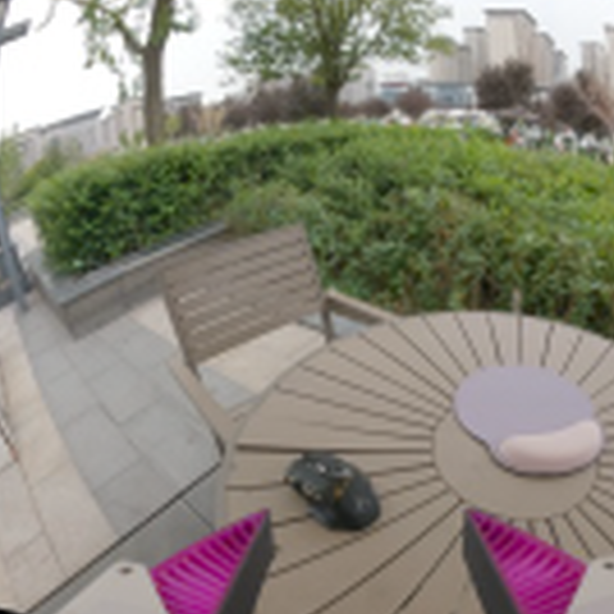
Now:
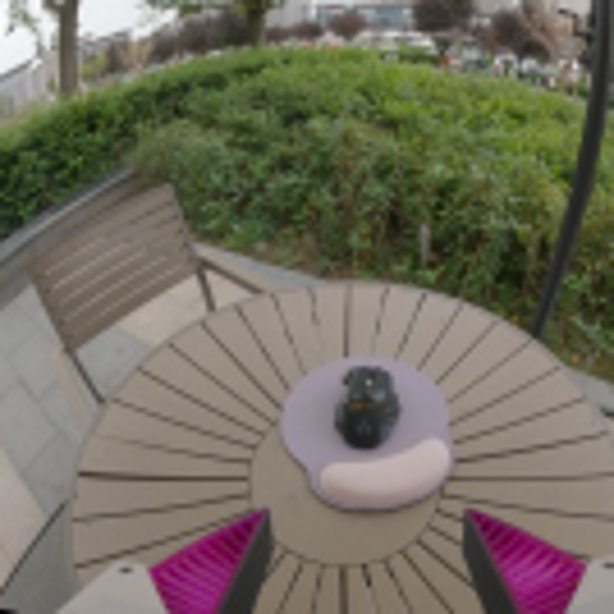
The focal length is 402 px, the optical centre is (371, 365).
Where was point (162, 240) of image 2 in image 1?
[292, 273]
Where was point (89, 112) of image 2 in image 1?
[181, 162]
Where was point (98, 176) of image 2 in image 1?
[189, 227]
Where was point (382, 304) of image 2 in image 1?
[520, 330]
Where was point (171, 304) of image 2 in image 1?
[265, 352]
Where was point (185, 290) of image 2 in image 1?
[284, 339]
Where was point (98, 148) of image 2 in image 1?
[190, 200]
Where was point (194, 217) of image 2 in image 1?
hidden
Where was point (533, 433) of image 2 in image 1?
out of view
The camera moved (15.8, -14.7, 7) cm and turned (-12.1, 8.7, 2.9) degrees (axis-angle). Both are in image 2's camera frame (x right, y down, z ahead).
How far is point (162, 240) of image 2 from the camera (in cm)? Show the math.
Match in image 1: (292, 273)
Lens distortion: too large to triangulate
Depth ≈ 99.1 cm
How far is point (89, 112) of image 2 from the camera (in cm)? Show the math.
Match in image 1: (181, 162)
Lens distortion: too large to triangulate
Depth ≈ 207.1 cm
